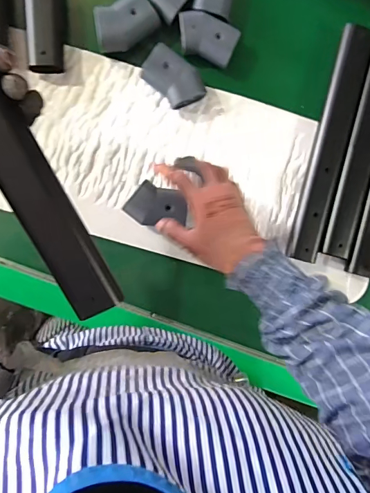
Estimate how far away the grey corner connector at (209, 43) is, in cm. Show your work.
Edges: (178, 16), (237, 43)
True size ≈ 8.6 cm
Size in the image = √((237 − 178)² + (43 − 16)²) = 65 px
Focal length ≈ 390 px
Distance from the camera = focal length × true size / size in the image = 390 × 8.6 / 65 = 51.6 cm
